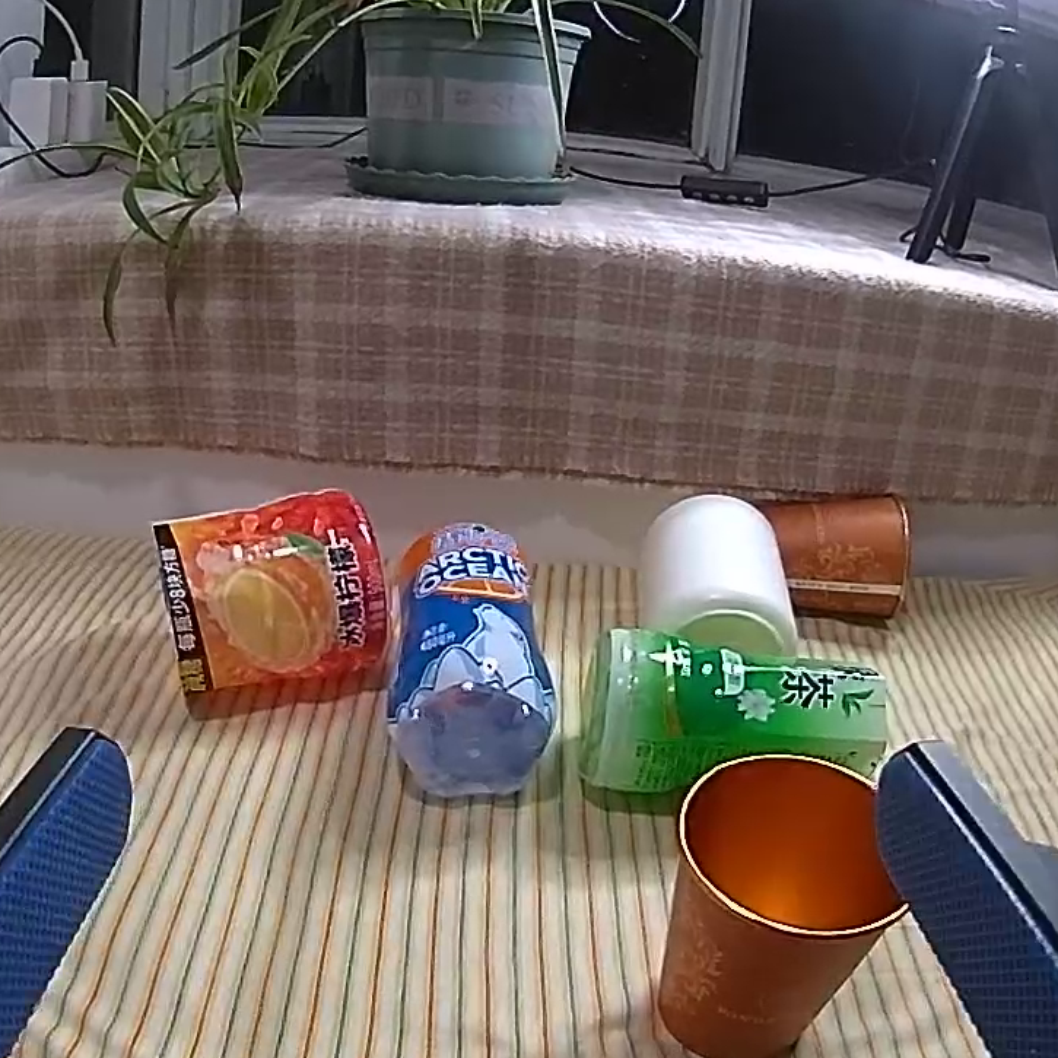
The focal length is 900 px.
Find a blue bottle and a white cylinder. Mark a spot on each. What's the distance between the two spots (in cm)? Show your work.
Blue bottle: at (470, 682), depth ≈ 31.8 cm
White cylinder: at (711, 574), depth ≈ 39.0 cm
Difference in the image plane ≈ 10.9 cm
Depth difference = 39.0 - 31.8 = 7.2 cm
Total distance = sqrt(difference in the image plane^2 + depth difference^2) = sqrt(10.9^2 + 7.2^2) = 13.1 cm
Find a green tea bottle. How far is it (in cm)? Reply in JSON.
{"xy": [723, 712], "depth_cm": 32.4}
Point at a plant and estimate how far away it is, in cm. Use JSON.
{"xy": [470, 75], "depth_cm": 48.6}
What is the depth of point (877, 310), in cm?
44.9
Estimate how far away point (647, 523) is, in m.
0.503
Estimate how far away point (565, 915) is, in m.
0.293
